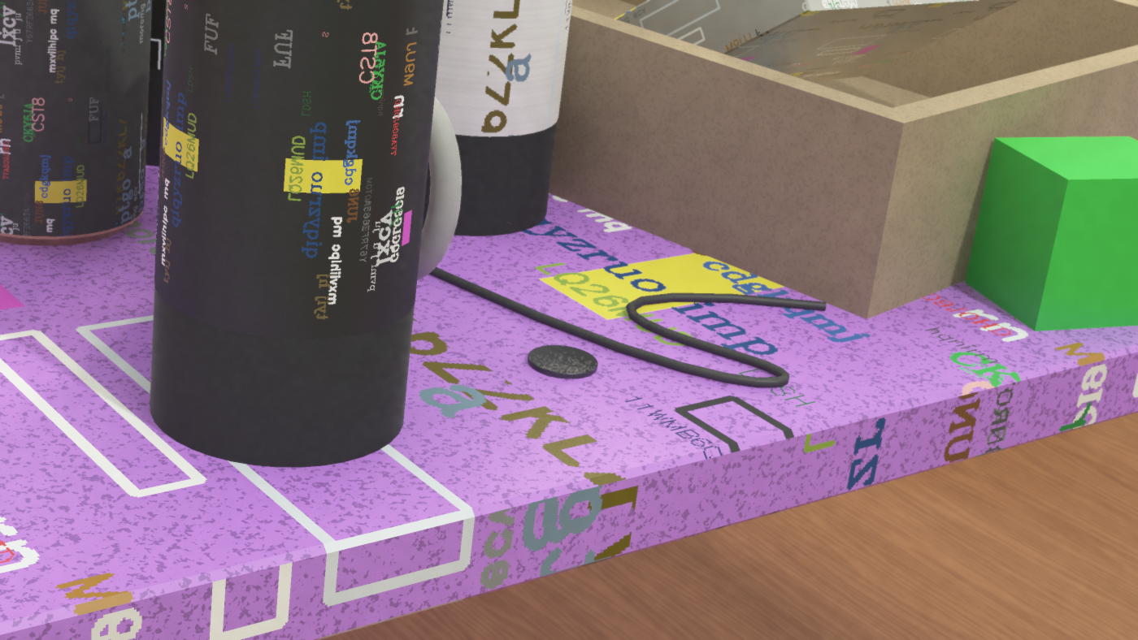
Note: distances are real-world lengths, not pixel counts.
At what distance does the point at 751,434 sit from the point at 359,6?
0.193 meters

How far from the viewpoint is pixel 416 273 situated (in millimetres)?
582

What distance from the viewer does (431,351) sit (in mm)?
657

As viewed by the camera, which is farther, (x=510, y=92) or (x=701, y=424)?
(x=510, y=92)

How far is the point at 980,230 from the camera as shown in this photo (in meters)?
0.768

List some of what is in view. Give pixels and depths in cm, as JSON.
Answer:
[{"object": "coin", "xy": [562, 361], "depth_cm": 65.7}]

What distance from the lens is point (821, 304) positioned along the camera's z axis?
2.399 feet

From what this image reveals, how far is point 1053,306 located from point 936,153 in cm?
7.2

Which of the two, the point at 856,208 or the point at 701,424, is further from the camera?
the point at 856,208

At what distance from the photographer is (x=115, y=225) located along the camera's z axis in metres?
0.713

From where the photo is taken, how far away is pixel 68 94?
0.681 metres

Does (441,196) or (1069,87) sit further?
(1069,87)

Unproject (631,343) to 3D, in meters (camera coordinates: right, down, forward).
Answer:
(0.021, 0.008, 0.684)

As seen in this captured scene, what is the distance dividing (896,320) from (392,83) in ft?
0.872

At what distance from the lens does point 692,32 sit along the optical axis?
2.673ft

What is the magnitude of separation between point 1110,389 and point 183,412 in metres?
0.351

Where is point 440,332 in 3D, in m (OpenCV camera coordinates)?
(-0.043, 0.004, 0.673)

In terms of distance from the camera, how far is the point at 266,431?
22.20 inches
